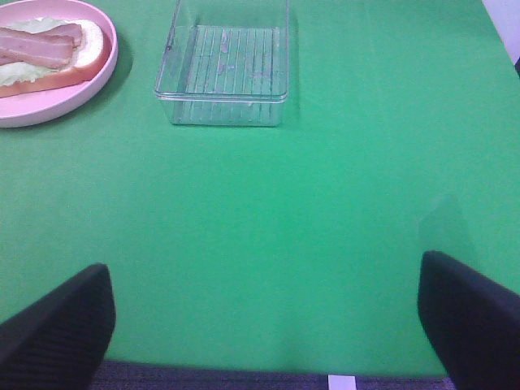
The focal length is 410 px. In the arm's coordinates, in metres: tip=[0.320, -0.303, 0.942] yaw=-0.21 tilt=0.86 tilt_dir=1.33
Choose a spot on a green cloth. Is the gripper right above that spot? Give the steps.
Green cloth: at (260, 204)
Going straight down, the gripper lands at: (242, 357)
Offset right in the image ≈ 0.015 m
Offset up in the image ≈ 0.131 m
Image right, in the arm's axes = (cos(yaw), sin(yaw)) = (cos(-0.21), sin(-0.21)) = (0.978, -0.208)
Image up, in the arm's axes = (-sin(yaw), cos(yaw)) = (0.208, 0.978)
Move = offset right × image right + offset up × image up = 0.015 × (0.978, -0.208) + 0.131 × (0.208, 0.978) = (0.042, 0.125) m
New position = tip + move = (0.320, -0.303) + (0.042, 0.125) = (0.362, -0.178) m
Distance to move = √(0.042² + 0.125²) = 0.132 m
Lined up (within 0.02 m)? 0.132 ≥ 0.02, so no
